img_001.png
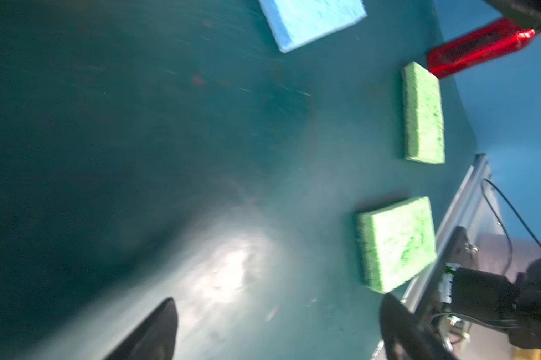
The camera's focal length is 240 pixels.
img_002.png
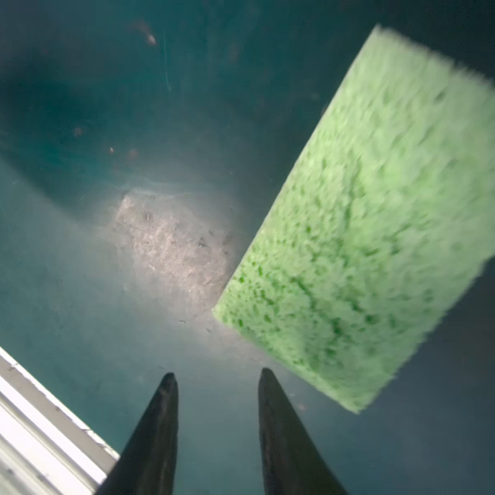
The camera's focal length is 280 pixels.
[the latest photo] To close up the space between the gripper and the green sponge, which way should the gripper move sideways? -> Right
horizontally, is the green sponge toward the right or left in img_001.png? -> Right
